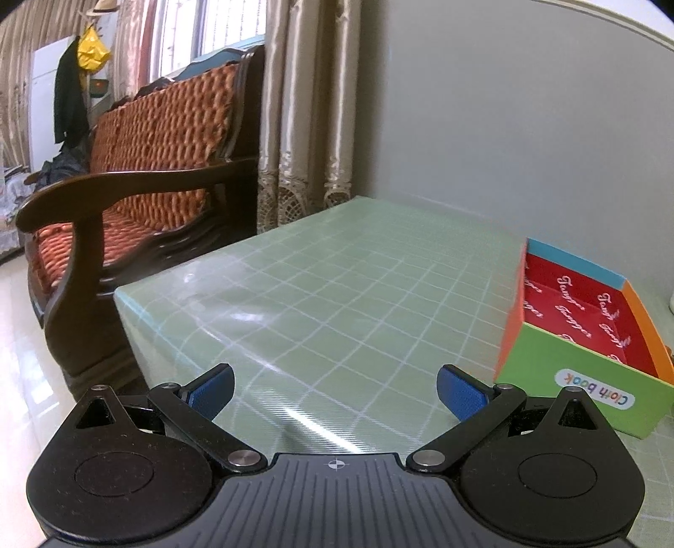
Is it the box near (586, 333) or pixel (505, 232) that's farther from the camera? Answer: Pixel (505, 232).
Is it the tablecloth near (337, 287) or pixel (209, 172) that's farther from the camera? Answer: Pixel (209, 172).
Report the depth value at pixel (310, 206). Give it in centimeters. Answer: 68.3 centimeters.
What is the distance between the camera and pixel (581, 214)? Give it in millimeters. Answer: 453 millimeters.
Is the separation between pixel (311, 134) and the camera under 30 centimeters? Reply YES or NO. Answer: NO.
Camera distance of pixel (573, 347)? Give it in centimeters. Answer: 16.3 centimeters.
